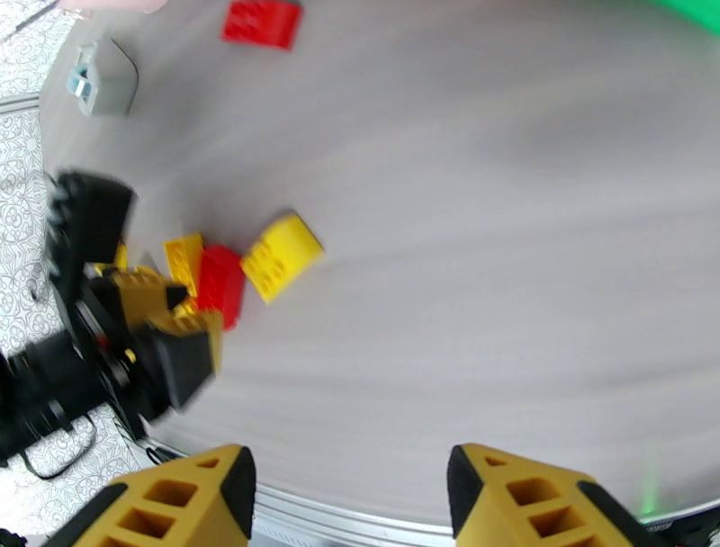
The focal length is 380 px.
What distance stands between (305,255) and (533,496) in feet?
0.63

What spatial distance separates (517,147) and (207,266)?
22.4 centimetres

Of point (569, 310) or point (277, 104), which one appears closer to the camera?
point (569, 310)

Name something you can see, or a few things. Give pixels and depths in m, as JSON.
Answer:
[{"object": "small white box", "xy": [101, 78], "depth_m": 0.251}, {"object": "lone red brick", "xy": [263, 22], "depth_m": 0.190}]

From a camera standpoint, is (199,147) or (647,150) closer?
(647,150)

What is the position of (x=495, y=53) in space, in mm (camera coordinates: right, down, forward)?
(69, -112, 155)

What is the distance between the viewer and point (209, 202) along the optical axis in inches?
11.02

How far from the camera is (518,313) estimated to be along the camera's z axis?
19.3cm

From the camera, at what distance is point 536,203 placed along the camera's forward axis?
17.2 centimetres

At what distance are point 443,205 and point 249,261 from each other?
132mm

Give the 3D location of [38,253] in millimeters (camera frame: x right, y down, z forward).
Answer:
(-645, -48, 546)

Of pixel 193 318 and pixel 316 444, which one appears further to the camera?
pixel 316 444

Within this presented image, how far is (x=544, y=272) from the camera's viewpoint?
7.09 inches

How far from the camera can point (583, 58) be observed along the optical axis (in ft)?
0.44

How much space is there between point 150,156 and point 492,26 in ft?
1.00

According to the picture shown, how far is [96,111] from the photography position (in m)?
0.27

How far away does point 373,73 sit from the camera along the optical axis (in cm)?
18.9

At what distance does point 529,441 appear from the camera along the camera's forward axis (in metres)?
0.21
